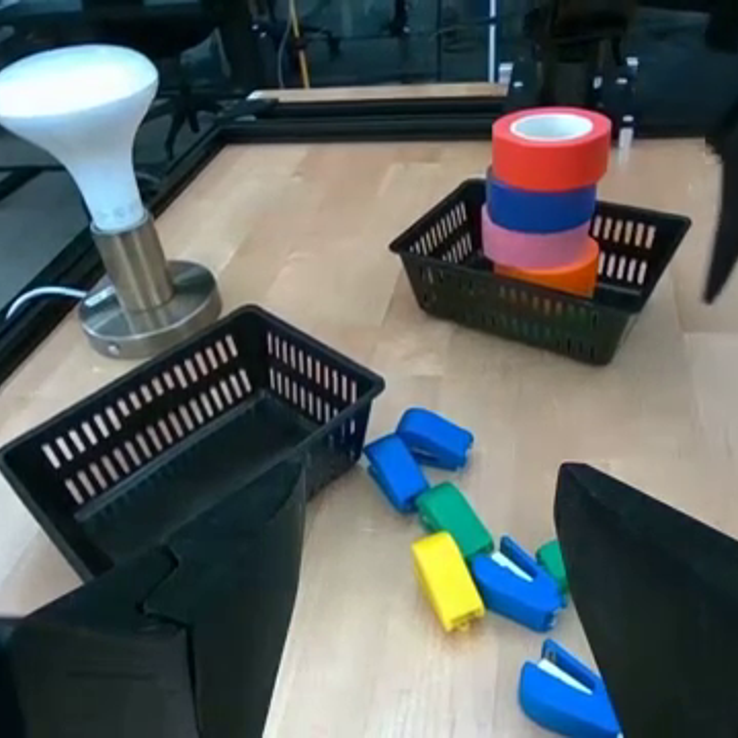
Nudging the lamp so it sits nearer the image's vertical centre line means moving it which way, right or left?
right
If one person said the lamp is left of the red tape roll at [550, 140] and another said the red tape roll is left of the lamp, which claim would be wrong, the second claim or the first claim?
the second claim
